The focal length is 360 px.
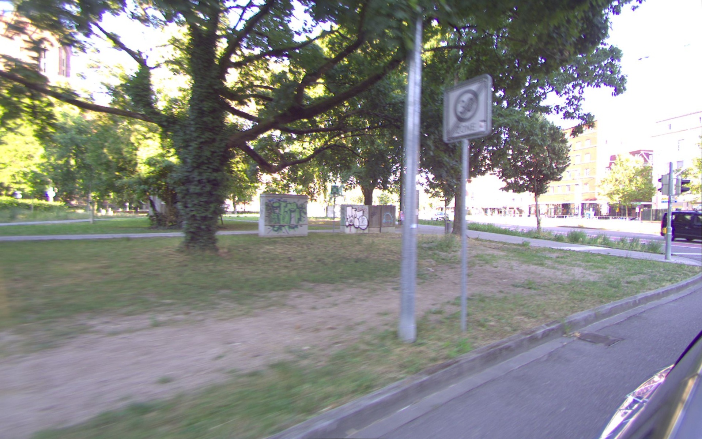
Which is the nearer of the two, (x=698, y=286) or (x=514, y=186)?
(x=698, y=286)

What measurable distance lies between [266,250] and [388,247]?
3.90m

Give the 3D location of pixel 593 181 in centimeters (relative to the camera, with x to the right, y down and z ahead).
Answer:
(5184, -682, 7608)

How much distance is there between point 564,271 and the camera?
865 centimetres

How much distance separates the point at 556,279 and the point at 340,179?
55.6 feet

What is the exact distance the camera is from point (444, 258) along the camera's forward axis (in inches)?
403

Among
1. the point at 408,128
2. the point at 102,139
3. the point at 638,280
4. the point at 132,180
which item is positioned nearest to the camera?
the point at 408,128

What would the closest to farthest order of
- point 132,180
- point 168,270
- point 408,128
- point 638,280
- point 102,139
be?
1. point 408,128
2. point 168,270
3. point 638,280
4. point 132,180
5. point 102,139

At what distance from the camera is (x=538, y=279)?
765 centimetres

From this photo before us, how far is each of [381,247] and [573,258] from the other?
5850mm

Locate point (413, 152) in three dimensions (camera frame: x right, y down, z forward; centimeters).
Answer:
(75, -68, 405)

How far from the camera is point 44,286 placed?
5.45m

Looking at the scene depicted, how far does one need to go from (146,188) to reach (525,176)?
2230cm

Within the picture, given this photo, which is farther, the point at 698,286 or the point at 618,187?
the point at 618,187

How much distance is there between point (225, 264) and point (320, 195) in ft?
94.4

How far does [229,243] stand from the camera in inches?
412

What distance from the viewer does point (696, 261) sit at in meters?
12.2

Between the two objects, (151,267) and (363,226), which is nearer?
(151,267)

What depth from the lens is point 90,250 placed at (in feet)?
27.1

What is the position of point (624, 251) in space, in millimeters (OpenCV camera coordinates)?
(10888, 1376, 14195)

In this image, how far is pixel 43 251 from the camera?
7927 mm

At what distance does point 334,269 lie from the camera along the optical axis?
799cm

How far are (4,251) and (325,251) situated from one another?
7.21 m
